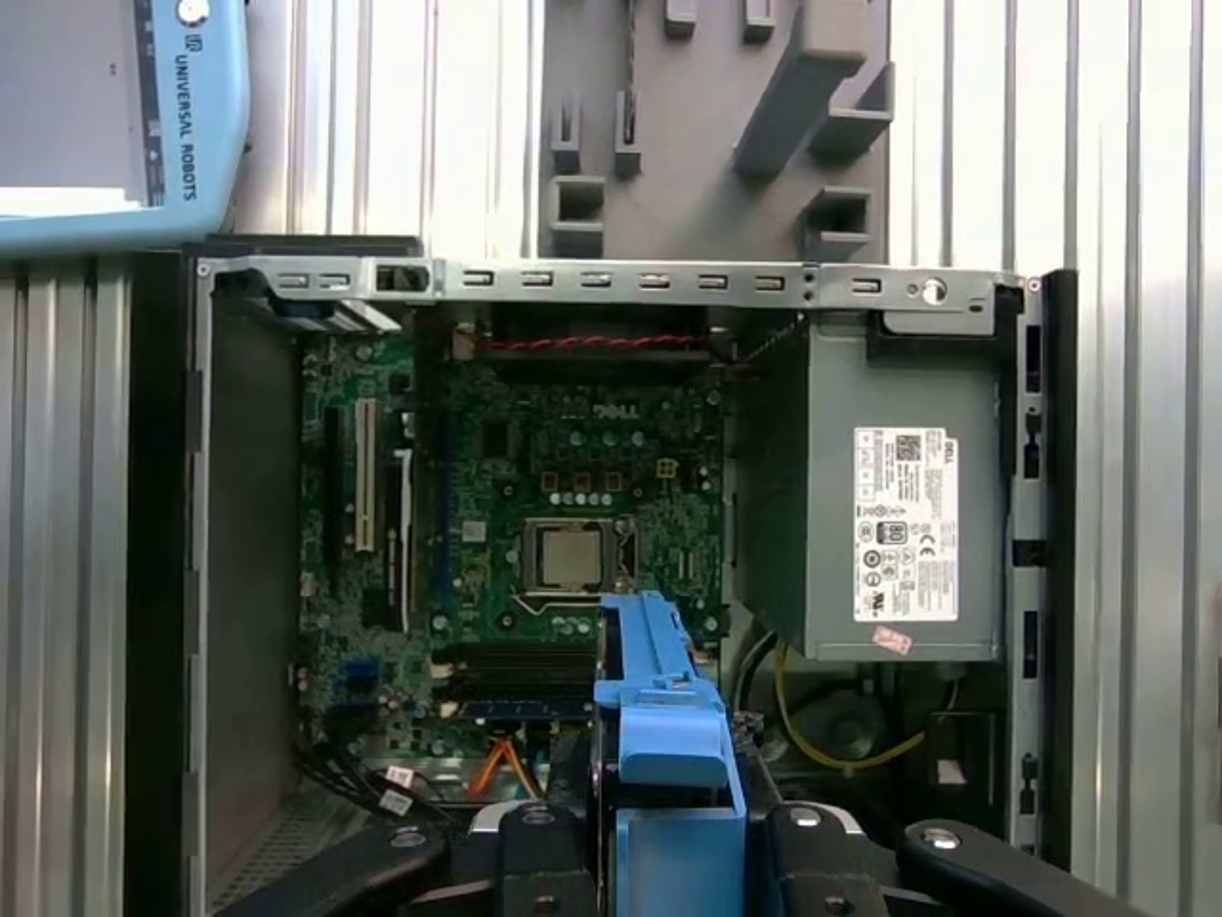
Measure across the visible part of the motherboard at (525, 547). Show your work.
True size: about 24.2 cm
Edges: (302, 545), (722, 550)
Size in pixels = sqrt((722 - 302)^2 + (550 - 545)^2) = 420 px
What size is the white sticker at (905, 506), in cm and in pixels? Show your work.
True size: about 7.6 cm
Edges: (905, 428), (905, 619)
Size in pixels = 619 - 428 = 191 px
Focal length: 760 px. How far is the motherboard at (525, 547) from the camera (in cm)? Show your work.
Depth = focal length * true size / size in pixels = 760 * 24.2 / 420 = 43.8 cm
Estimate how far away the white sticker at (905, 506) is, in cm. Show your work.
Depth = focal length * true size / size in pixels = 760 * 7.6 / 191 = 30.2 cm
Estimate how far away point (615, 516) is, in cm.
43.5
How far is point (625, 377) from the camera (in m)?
0.39
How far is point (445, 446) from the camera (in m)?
0.42
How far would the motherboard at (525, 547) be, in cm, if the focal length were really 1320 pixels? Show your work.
Depth = focal length * true size / size in pixels = 1320 * 24.2 / 420 = 76.1 cm
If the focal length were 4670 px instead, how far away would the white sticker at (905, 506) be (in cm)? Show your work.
Depth = focal length * true size / size in pixels = 4670 * 7.6 / 191 = 185.8 cm
